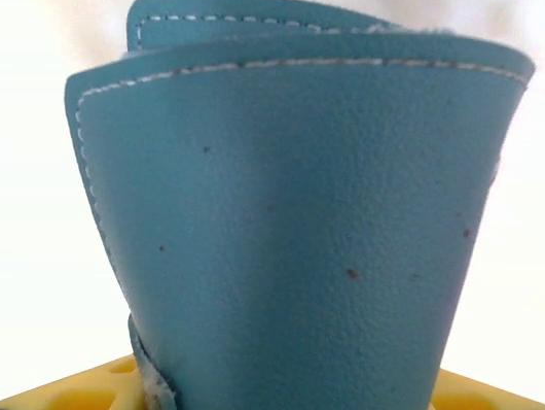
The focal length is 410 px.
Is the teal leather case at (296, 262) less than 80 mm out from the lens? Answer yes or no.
Yes
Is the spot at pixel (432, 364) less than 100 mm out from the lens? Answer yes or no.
Yes
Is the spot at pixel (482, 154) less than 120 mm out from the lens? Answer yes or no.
Yes
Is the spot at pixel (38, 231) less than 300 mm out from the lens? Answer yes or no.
Yes
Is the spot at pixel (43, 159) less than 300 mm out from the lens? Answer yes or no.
Yes
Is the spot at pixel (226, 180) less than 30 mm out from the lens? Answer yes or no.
No
